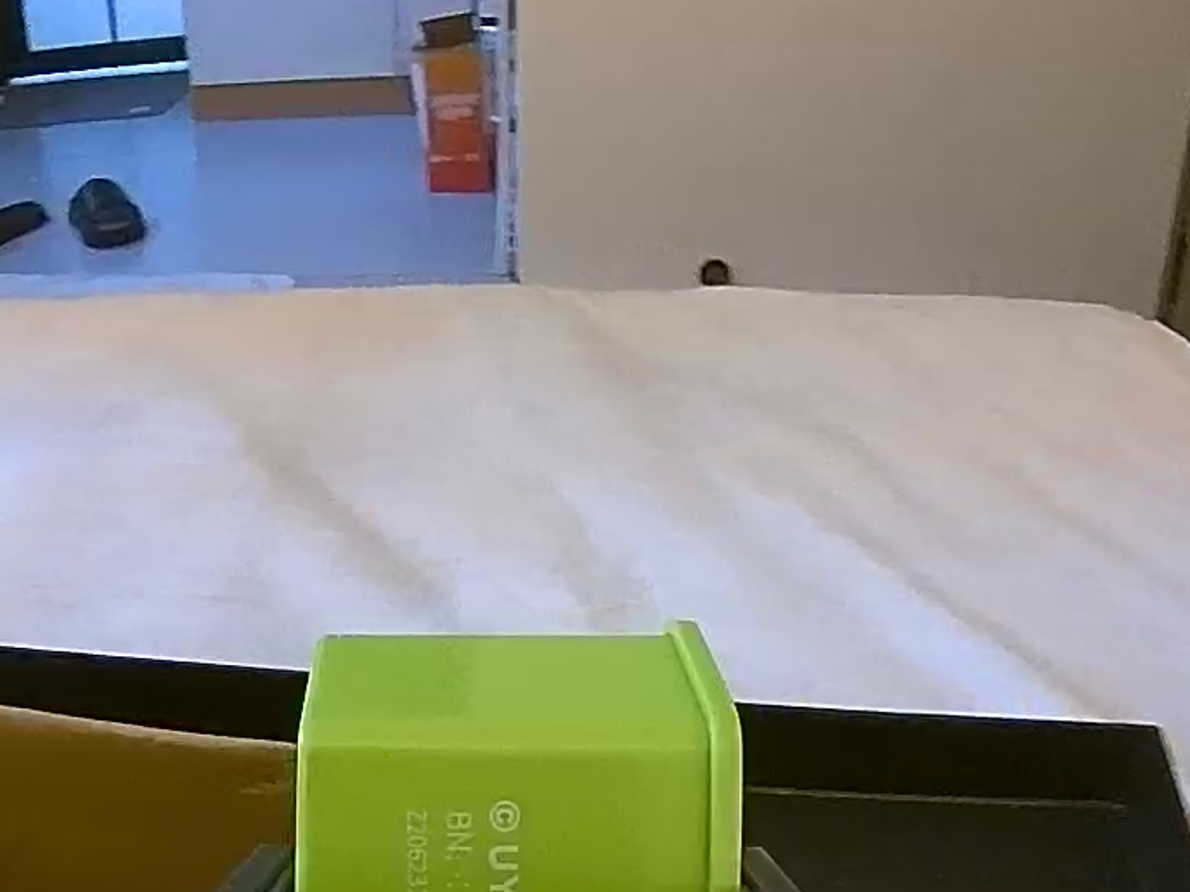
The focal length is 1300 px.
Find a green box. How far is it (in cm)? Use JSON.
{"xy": [520, 823], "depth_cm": 11.9}
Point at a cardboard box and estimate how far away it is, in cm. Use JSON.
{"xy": [452, 64], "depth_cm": 210.6}
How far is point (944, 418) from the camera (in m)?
0.60
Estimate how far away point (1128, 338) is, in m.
0.67
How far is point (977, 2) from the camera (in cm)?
143.3
